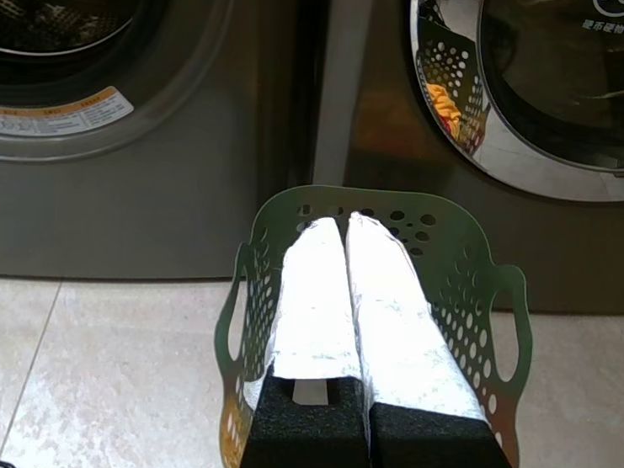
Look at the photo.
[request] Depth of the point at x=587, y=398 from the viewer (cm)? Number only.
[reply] 87.2
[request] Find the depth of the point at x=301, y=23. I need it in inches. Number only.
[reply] 25.1
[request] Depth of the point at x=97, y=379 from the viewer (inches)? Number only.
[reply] 33.0
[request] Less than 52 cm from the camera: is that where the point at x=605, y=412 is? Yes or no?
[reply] no
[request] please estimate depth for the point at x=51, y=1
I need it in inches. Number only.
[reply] 36.6
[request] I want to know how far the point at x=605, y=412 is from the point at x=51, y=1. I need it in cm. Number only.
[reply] 113.5
